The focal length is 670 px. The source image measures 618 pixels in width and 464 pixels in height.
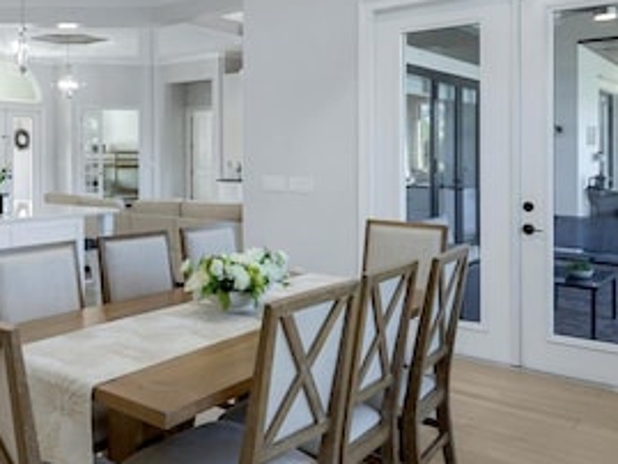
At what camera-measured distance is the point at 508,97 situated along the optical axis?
419 cm

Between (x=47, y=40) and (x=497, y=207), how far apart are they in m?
8.34

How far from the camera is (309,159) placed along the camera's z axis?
473 cm

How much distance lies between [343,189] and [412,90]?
761 millimetres

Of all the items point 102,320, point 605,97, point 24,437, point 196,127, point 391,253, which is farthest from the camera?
point 196,127

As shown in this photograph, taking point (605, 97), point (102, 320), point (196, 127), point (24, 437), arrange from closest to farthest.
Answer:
point (24, 437)
point (102, 320)
point (605, 97)
point (196, 127)

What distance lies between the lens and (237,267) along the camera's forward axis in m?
2.34

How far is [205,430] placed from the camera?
208 centimetres

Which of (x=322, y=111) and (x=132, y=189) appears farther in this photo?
(x=132, y=189)

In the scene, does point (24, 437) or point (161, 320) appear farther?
point (161, 320)

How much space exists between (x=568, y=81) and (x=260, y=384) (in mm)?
3123

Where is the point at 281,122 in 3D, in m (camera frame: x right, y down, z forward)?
(-0.22, -0.78, 4.82)

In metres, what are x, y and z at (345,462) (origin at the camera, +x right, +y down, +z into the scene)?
(0.08, 0.66, 2.11)

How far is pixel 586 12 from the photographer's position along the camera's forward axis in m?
3.97

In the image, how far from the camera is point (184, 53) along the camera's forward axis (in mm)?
10607

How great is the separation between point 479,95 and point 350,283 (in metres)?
2.74

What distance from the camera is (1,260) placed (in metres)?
2.23

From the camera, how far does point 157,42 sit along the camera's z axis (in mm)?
9429

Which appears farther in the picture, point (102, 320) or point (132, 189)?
point (132, 189)

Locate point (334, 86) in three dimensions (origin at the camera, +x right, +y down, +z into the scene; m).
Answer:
(0.14, -0.98, 4.57)

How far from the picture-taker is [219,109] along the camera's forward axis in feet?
34.9

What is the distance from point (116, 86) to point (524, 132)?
351 inches

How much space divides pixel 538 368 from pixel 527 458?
1.14 m
